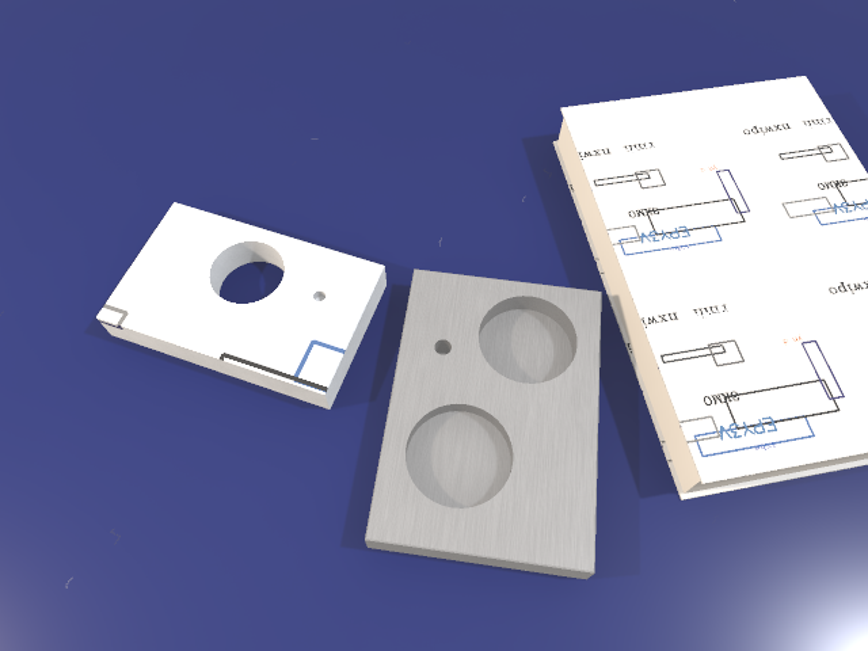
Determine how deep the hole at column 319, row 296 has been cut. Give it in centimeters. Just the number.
0.4

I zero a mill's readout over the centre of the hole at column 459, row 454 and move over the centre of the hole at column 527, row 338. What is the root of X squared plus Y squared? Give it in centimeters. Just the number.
5.4

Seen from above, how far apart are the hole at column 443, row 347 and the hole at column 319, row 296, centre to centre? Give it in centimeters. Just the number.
5.4

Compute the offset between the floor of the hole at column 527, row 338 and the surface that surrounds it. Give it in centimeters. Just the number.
1.1

